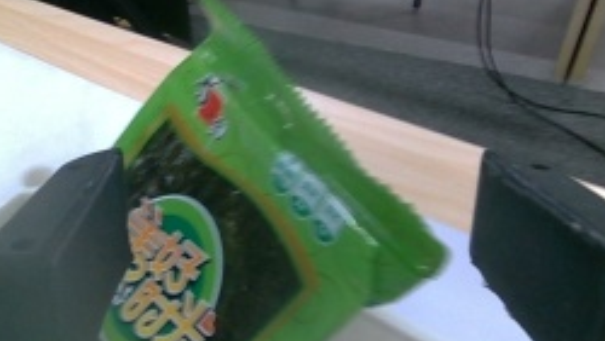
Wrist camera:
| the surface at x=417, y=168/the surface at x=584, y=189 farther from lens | the surface at x=417, y=168 |
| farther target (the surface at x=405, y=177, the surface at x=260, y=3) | the surface at x=260, y=3 |
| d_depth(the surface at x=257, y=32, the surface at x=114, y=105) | 53.7 inches |
